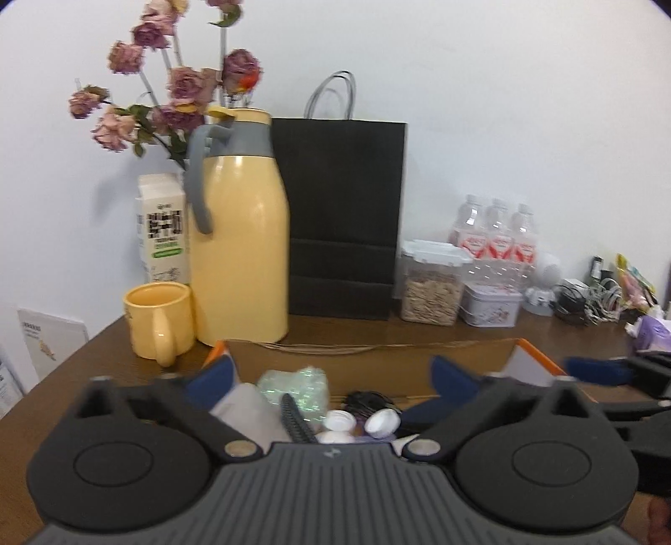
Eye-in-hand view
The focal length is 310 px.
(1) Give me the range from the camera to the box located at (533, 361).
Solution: Roughly 27.9 cm
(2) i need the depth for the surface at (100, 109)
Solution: Roughly 52.2 cm
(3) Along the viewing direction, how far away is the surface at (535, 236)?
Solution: Roughly 55.6 cm
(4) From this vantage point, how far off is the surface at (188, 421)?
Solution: Roughly 6.7 cm
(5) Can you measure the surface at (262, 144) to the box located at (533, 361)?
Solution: Roughly 40.8 cm
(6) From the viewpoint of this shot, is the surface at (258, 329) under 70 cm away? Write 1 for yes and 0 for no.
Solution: 1
